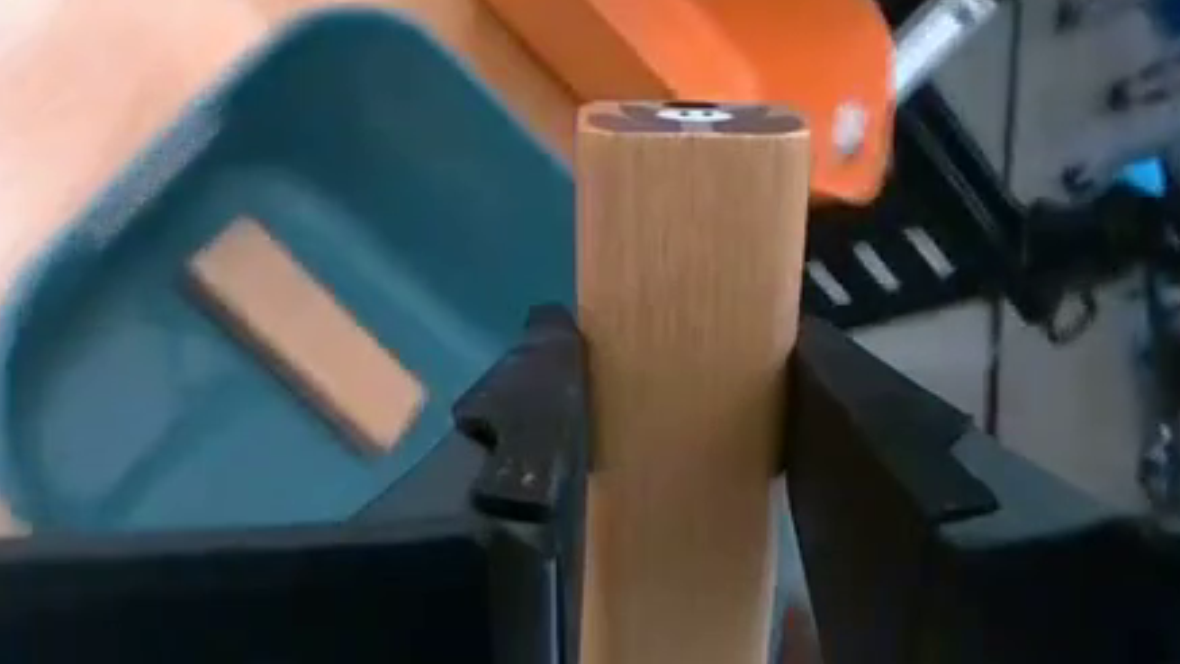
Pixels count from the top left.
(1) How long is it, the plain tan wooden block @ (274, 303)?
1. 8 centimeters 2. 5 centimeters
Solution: 1
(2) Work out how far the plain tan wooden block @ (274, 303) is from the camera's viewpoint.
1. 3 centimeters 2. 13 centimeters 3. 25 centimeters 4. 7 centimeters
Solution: 3
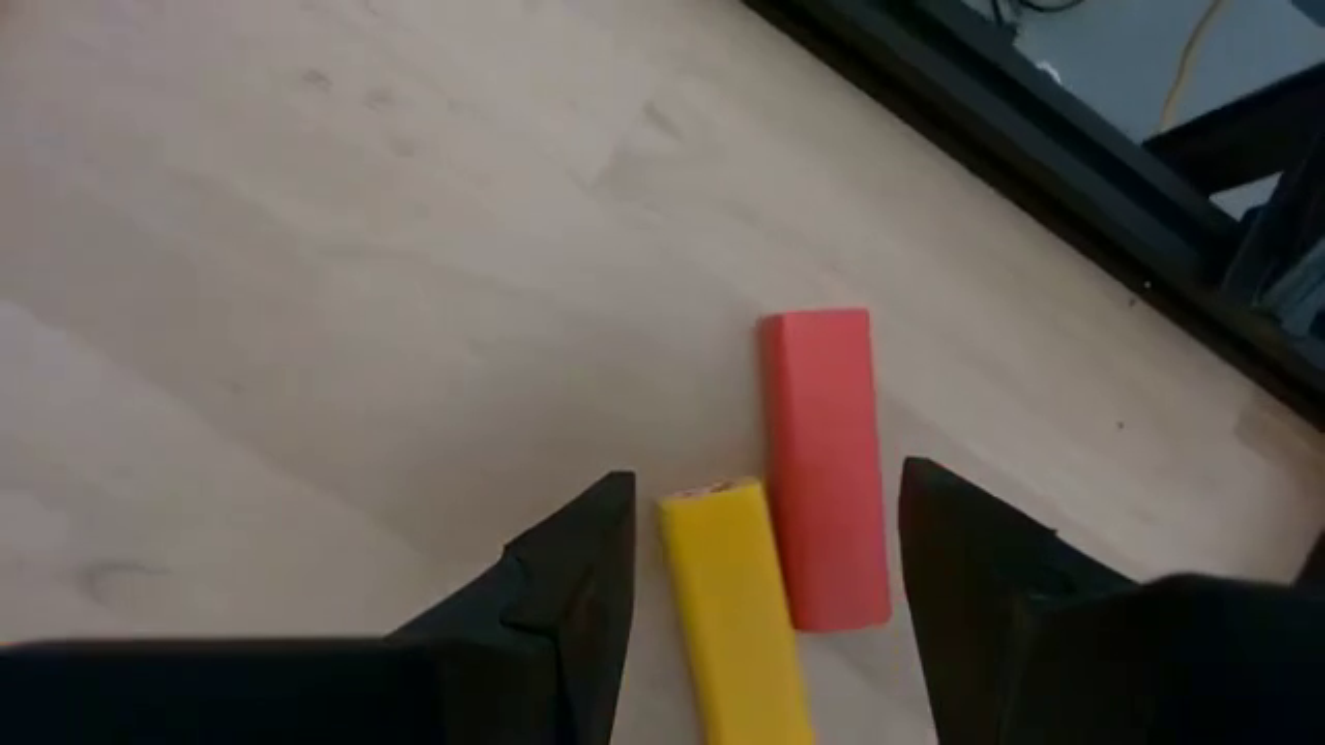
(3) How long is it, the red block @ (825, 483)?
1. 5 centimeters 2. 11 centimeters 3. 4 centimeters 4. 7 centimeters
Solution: 4
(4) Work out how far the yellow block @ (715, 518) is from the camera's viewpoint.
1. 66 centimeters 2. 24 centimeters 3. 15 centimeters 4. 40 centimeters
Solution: 3
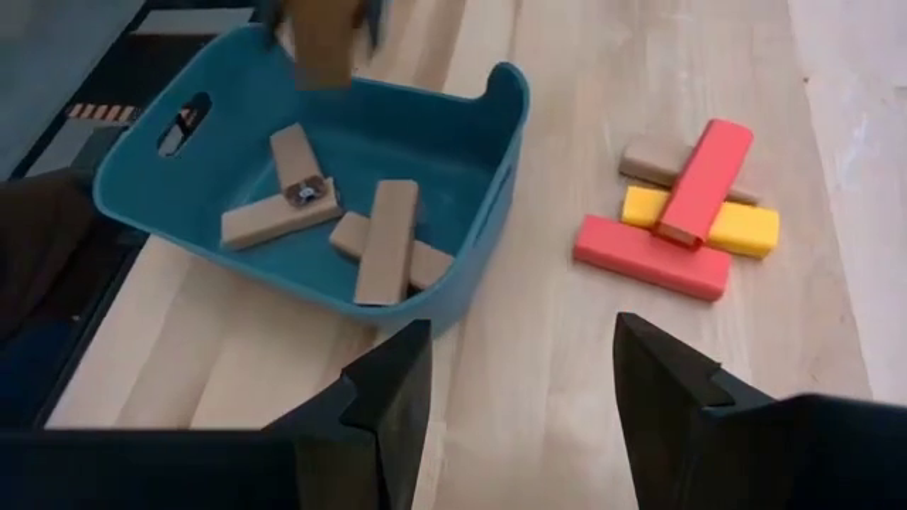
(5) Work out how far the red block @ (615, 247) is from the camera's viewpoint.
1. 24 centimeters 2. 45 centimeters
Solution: 1
